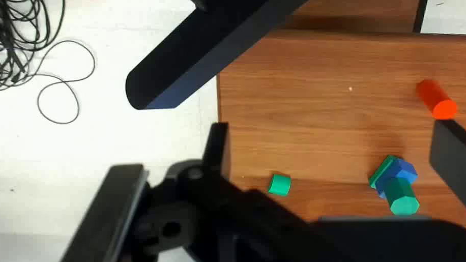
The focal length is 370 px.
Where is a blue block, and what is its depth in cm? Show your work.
Location: (401, 169)
Opposite edges: (375, 185), (413, 166)
Span in pixels = sqrt((413 - 375)**2 + (185 - 166)**2) = 42 px
Real span ~ 6.6 cm
Depth = focal length * real span / span in pixels = 370 * 6.6 / 42 = 58.1 cm
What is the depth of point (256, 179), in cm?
61.2
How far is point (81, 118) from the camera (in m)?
1.000
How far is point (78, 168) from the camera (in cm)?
108.3
